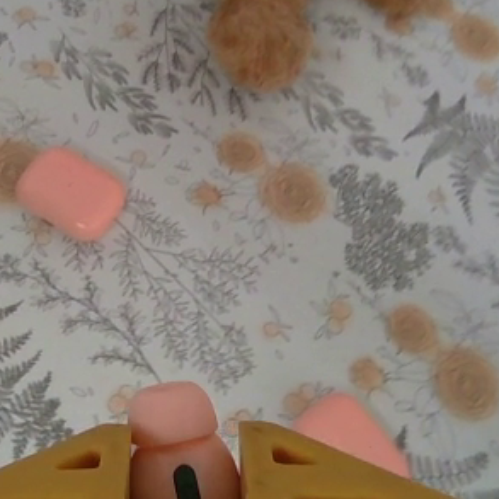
Quick check: width of the pink case located at (x=65, y=189)? I need it in centimetres. Return JSON. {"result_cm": 5.9}
Who's farther from the camera here, the pink case located at (x=65, y=189) or the earbud located at (x=186, y=484)? Return JSON. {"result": "pink case"}
I need the actual distance from the earbud located at (x=186, y=484) to the pink case located at (x=65, y=189), not the on-screen one. I need it in centimetres. Return JSON. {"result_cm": 30.9}
